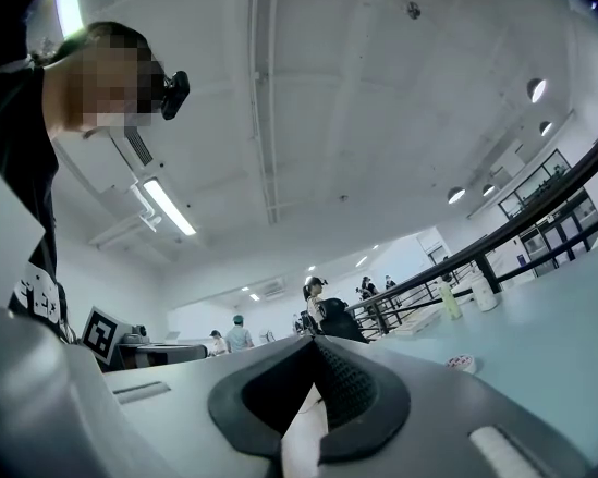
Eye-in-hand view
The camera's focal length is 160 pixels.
Is the distance from the camera to point (285, 158) greater than the distance to point (227, 217)? no
Distance of point (437, 150) from the lens? 3.12 m
Which of point (247, 138) and point (368, 174) is the camera farther from? point (368, 174)
How far apart, point to point, are point (247, 138) and point (285, 158)? 0.81 m
For this image, is the camera closer to point (440, 230) or not, when compared with point (171, 315)? no
